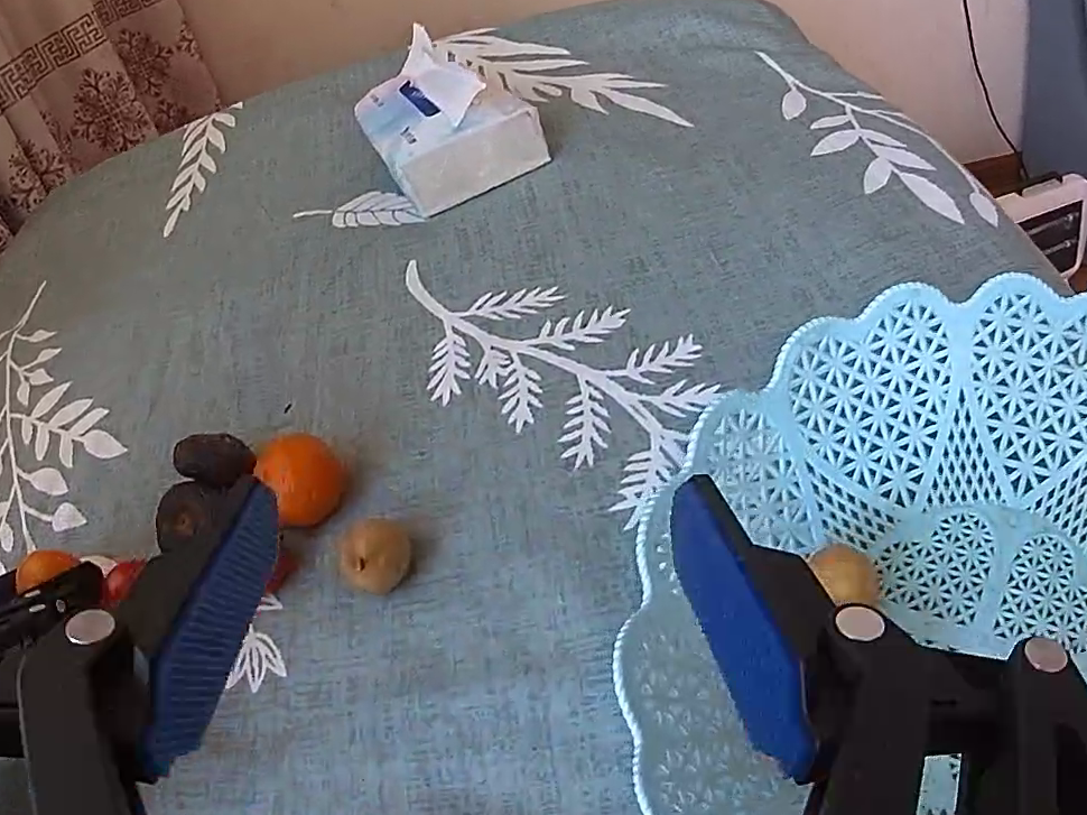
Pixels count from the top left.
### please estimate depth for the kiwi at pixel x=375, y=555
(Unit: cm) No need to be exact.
24 cm

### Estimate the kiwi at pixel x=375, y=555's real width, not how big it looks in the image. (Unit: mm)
29 mm

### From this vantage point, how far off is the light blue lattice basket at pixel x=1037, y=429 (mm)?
178 mm

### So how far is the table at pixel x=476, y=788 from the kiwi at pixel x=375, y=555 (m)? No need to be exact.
0.09 m

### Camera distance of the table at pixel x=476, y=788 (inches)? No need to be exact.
7 in

